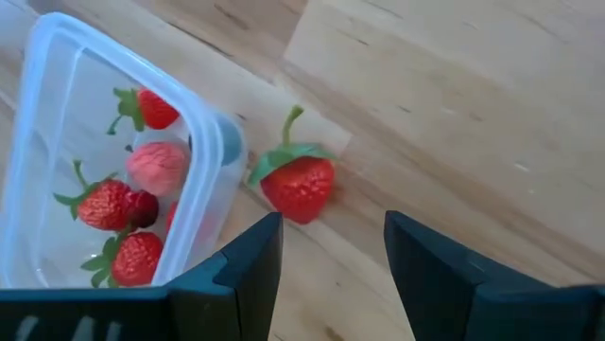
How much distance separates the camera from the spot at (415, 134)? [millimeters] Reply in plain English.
Looks like 135 millimetres.
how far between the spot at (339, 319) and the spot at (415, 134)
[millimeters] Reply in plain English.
They're about 100 millimetres apart.
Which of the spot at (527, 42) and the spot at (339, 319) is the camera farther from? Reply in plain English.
The spot at (339, 319).
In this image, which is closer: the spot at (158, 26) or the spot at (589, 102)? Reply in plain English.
Pretty sure it's the spot at (589, 102).
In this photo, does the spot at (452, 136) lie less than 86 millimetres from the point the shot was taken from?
No.
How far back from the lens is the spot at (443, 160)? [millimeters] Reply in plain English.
It's 132 millimetres away.
